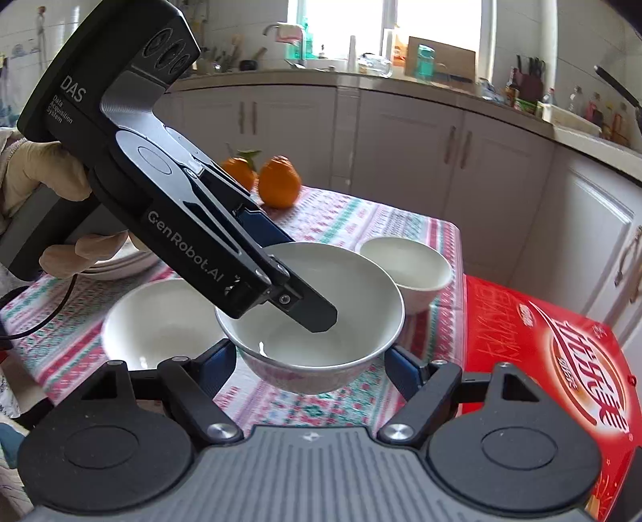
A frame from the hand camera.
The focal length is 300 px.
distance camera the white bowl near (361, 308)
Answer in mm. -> 175 millimetres
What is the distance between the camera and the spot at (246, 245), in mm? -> 123 millimetres
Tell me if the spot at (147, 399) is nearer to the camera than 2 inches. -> No
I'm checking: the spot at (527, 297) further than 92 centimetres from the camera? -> No
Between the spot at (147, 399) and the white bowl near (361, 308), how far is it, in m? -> 0.127 metres
